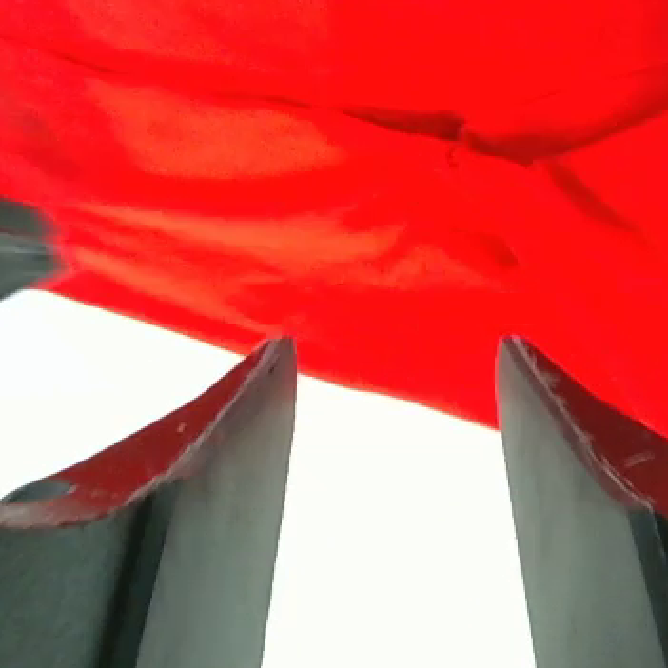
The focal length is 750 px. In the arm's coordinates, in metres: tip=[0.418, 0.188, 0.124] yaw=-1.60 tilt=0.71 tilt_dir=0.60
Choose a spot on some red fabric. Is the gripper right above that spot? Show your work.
Red fabric: pixel (640, 103)
Spot straight below the gripper: (537, 259)
Gap right in the image ~ 0.027 m
Gap up in the image ~ 0.048 m
Image right, in the arm's axes = (cos(yaw), sin(yaw)) = (cos(-1.60), sin(-1.60)) = (-0.029, -1.000)
Image up, in the arm's axes = (-sin(yaw), cos(yaw)) = (1.000, -0.029)
Move = gap right * image right + gap up * image up = 0.027 * (-0.029, -1.000) + 0.048 * (1.000, -0.029) = (0.047, -0.028) m
New position = tip + move = (0.418, 0.188) + (0.047, -0.028) = (0.465, 0.160) m
Distance to move = sqrt(0.047**2 + (-0.028)**2) = 0.055 m
Lined up (within 0.02 m)? 0.055 >= 0.02, so no
